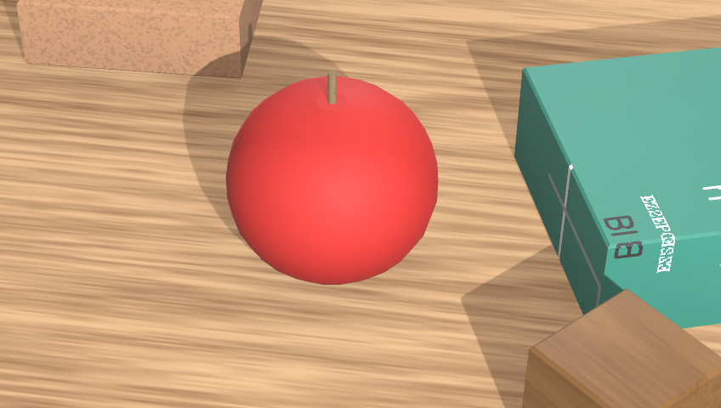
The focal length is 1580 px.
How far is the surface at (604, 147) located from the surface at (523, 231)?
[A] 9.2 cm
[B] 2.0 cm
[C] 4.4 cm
C
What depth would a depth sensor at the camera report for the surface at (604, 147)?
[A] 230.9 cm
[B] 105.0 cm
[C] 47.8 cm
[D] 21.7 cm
C
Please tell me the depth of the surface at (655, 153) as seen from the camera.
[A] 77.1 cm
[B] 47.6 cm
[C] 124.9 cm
B
